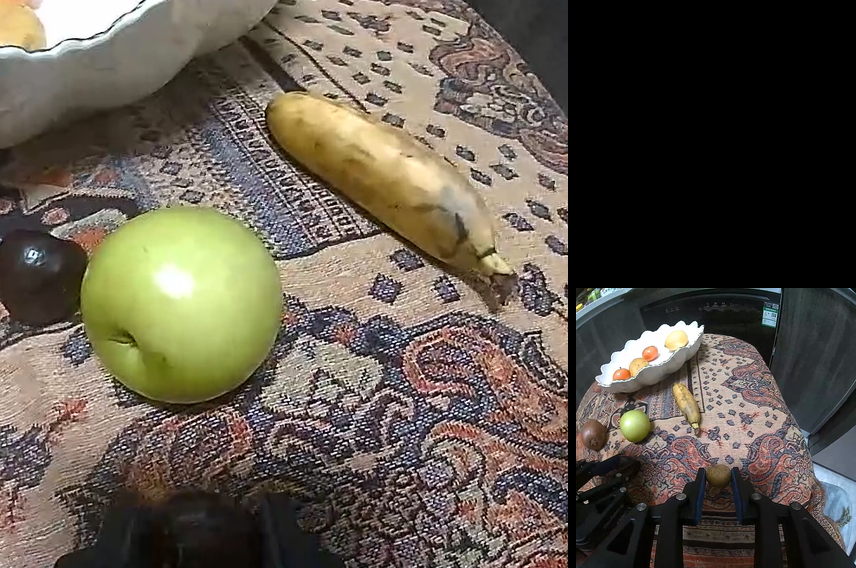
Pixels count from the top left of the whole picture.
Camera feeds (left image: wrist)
> What depth does the camera see the patterned cloth at <421, 393> at (centimetres)?
About 14.6 cm.
> Say which is more distant from the camera: pixel <420, 291> or the small dark round fruit at <205, 558>.
That's pixel <420, 291>.
> Measure the banana at <387, 181> to the green apple at <184, 303>, straight line. (in centimetres)
I get 8.2 cm.
> I'd like the distance from the camera to the banana at <387, 181>. (in centimetres)
The depth is 16.2 cm.
> Of the green apple at <184, 303> and the dark plum-like fruit at <38, 286>, is the latter farther from the camera?
yes
